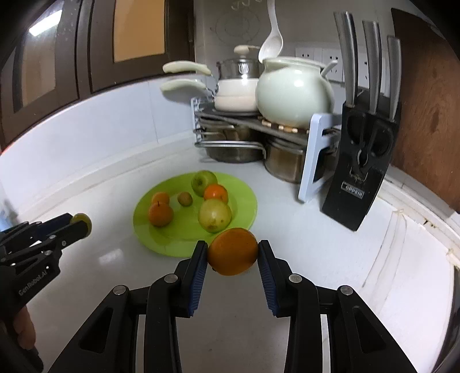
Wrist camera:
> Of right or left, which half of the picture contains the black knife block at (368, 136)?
Right.
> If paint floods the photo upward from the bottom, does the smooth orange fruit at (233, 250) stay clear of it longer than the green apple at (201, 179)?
No.
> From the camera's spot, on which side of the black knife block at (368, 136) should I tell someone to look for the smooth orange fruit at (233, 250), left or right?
Left.
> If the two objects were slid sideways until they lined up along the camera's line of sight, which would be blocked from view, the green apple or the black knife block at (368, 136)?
The green apple.
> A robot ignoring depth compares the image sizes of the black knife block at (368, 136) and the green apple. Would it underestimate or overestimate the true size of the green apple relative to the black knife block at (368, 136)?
Underestimate.
